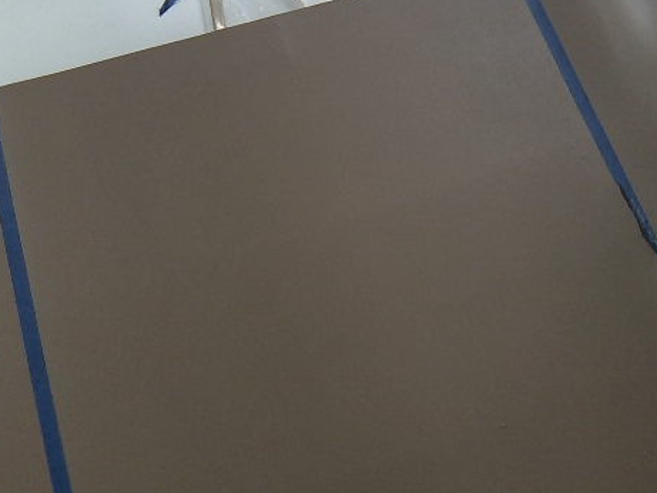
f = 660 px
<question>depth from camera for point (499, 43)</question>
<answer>48.1 centimetres, roughly.</answer>
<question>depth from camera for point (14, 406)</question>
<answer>40.7 centimetres, roughly.</answer>
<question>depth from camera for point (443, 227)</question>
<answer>44.4 centimetres, roughly.</answer>
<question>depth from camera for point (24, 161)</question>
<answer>44.7 centimetres, roughly.</answer>
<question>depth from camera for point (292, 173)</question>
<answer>45.0 centimetres, roughly.</answer>
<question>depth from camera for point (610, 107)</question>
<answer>47.1 centimetres, roughly.</answer>
